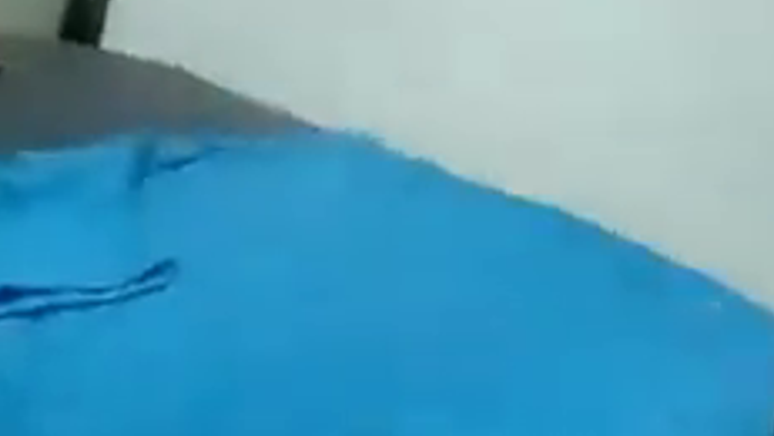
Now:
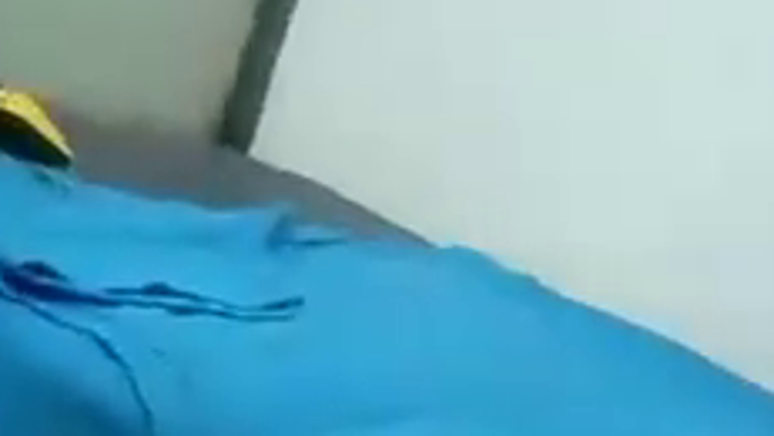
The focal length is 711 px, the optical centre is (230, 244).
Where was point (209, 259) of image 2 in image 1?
[64, 225]
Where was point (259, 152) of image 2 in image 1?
[111, 42]
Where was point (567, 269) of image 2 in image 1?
[454, 143]
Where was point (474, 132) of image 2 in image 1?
[339, 4]
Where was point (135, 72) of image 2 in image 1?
out of view
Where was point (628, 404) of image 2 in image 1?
[554, 321]
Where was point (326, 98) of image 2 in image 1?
out of view
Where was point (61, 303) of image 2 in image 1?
out of view
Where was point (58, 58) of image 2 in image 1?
out of view
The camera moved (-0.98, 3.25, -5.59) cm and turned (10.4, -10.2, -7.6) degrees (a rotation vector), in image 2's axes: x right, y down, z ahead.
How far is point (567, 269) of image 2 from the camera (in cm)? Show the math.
Same point in image 1: (454, 143)
Lens distortion: too large to triangulate
Depth by eye ≈ 75.0 cm
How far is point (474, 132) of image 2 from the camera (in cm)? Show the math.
Same point in image 1: (339, 4)
Lens distortion: too large to triangulate
Depth by eye ≈ 88.1 cm
